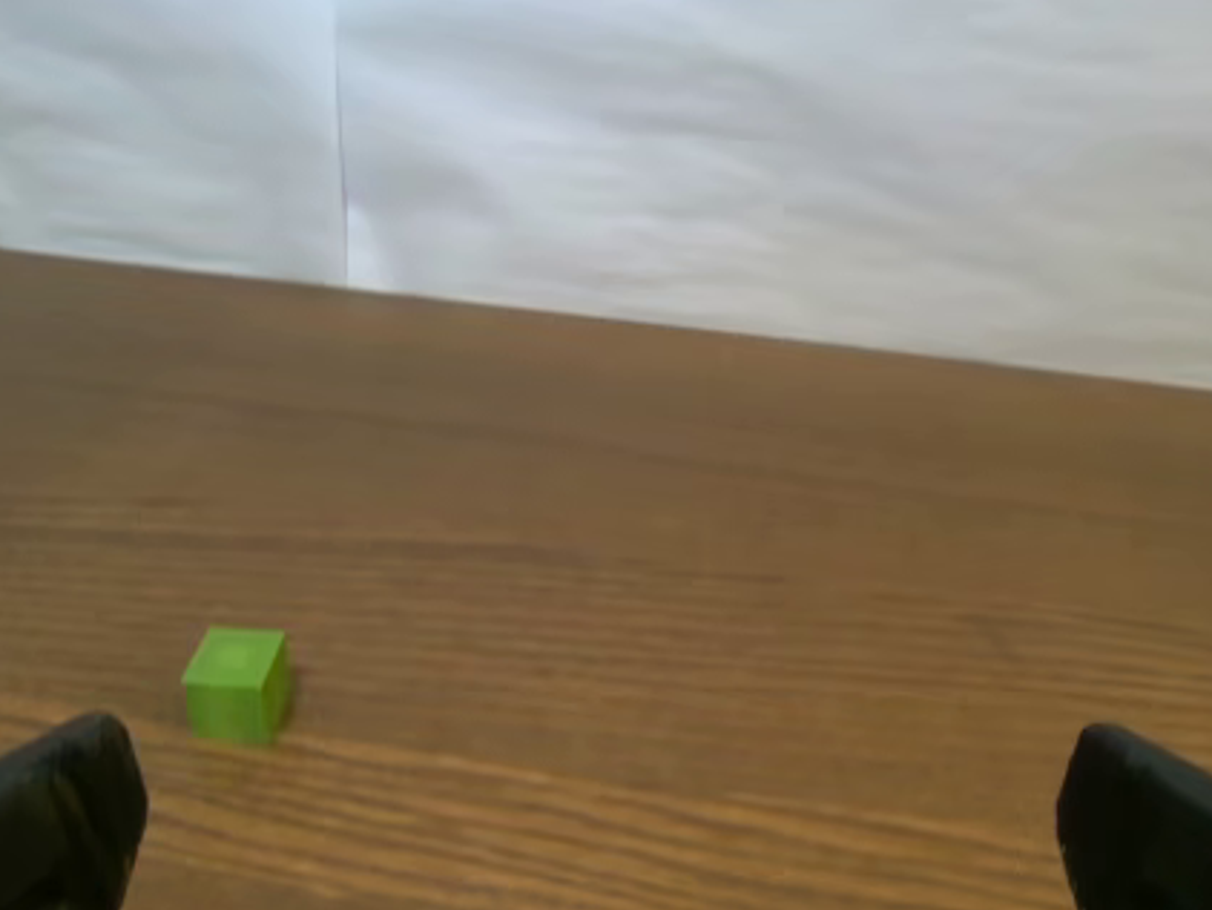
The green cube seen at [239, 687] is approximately 3.2 cm in width.
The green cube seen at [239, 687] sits 30.5 cm from the camera.
